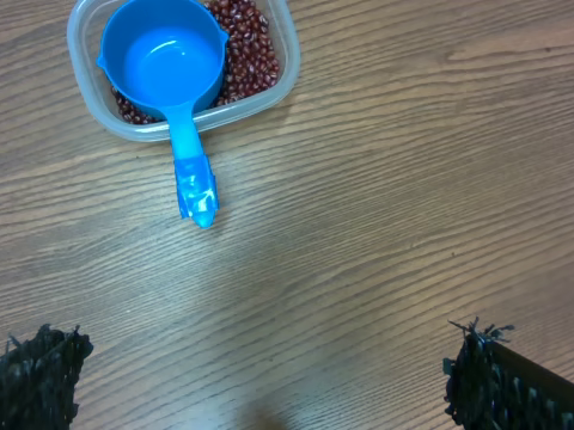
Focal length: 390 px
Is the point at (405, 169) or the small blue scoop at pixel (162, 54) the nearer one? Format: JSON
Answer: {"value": "small blue scoop at pixel (162, 54)"}
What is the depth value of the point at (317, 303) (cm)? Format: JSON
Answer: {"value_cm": 36.1}
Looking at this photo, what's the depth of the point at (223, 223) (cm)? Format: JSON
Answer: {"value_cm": 34.9}
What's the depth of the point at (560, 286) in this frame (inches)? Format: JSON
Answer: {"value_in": 15.8}
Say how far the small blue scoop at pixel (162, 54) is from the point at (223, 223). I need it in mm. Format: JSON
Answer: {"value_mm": 152}
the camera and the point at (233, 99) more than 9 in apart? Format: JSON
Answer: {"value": true}
